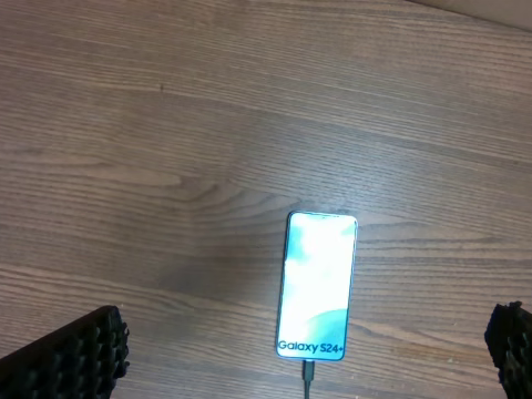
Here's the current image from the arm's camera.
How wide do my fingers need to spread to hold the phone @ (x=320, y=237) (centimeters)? 7 cm
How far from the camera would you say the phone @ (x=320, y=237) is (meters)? About 0.39 m from the camera.
